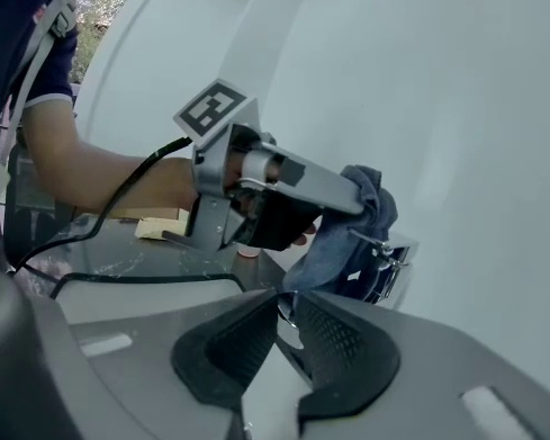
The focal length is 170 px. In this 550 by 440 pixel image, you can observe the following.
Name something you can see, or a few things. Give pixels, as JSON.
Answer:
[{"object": "shiny faucet", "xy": [389, 260]}]

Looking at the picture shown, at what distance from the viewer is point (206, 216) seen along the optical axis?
0.139m

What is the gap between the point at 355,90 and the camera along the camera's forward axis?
0.258m

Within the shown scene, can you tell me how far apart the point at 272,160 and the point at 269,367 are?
0.762 ft

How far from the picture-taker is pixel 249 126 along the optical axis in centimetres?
12.2

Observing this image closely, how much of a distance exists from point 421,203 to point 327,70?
38.1 cm

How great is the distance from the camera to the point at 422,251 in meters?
0.171

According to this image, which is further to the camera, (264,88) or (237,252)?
(264,88)

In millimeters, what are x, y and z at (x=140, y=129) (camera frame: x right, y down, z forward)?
(-605, -386, 588)

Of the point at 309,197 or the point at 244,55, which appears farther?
the point at 244,55

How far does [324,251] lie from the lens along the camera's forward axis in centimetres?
13.7

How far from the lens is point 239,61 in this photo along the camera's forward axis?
0.441 metres

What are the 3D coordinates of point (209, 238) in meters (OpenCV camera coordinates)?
(-0.055, 0.015, 0.138)

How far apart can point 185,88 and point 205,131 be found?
800 mm

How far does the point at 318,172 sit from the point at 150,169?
0.579 ft

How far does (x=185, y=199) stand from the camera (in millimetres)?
172

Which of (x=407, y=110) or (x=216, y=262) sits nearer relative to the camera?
(x=407, y=110)

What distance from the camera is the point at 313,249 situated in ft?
0.464
